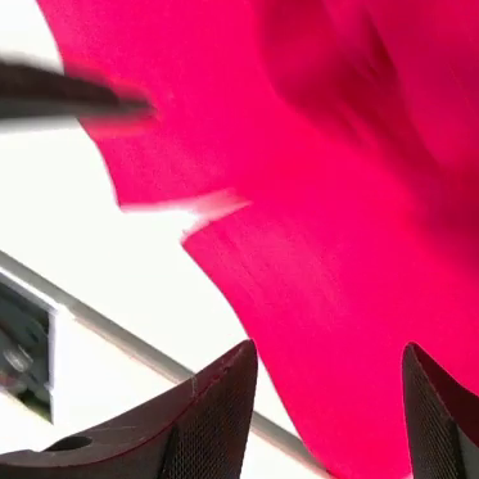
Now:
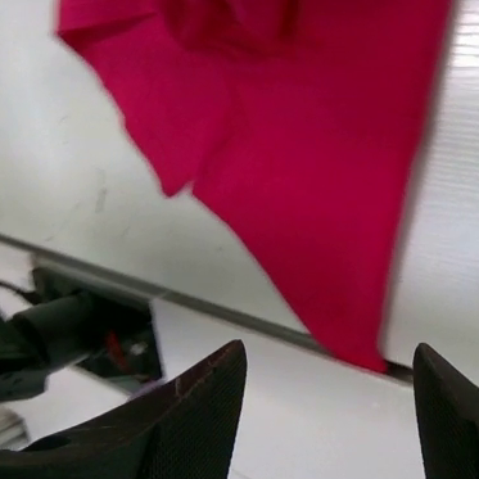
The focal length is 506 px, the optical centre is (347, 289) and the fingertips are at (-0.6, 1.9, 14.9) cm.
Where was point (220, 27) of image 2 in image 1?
[360, 93]
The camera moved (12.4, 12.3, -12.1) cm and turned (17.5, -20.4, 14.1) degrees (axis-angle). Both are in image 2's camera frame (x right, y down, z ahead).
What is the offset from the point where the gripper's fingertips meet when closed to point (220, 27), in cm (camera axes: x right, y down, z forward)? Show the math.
Same point in image 1: (360, 93)
Lens distortion: small
Without the rotation = (360, 93) rotated by (-17.5, 20.4, -14.1) degrees = (511, 231)
Disparity in x = 511 - 220 = 291 px
Pixels from centre = 511 - 347 = 164 px
Depth = (focal length * move right - pixels from centre * move ahead) / disparity = (506 * 12.4 - 164 * (-12.1)) / 291 = (6274.4 - (-1984.4)) / 291 = 8258.8 / 291 = 28.4 cm
Right of the camera ~ -7.3 cm
Down from the camera ~ -14.9 cm
From the fingertips = (right, down, depth) - fingertips = (-7.3, -14.9, 28.4) - (-0.6, 1.9, 14.9) = (-6.7, -16.8, 13.5) cm
Between the fingers? no
